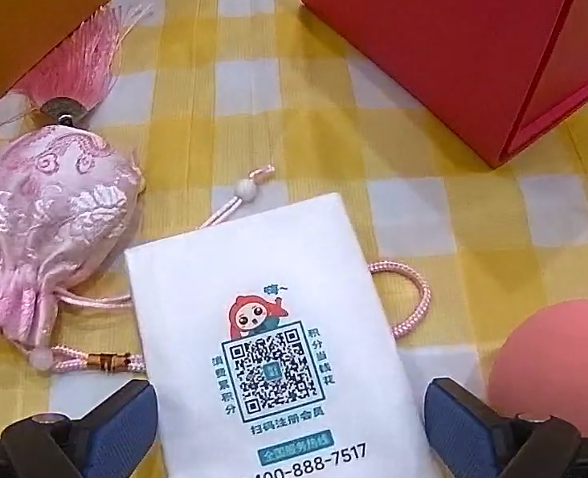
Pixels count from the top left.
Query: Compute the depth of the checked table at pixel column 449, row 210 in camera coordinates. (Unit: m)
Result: Approximately 0.199 m.
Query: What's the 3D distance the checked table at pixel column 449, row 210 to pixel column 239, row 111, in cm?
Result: Approximately 8.4 cm.
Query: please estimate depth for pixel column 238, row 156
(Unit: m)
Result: Approximately 0.209 m.
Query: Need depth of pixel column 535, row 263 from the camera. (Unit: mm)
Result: Approximately 189 mm.
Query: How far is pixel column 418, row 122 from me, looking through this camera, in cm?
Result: Approximately 21.7 cm.
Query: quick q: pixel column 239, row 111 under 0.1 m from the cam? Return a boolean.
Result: False
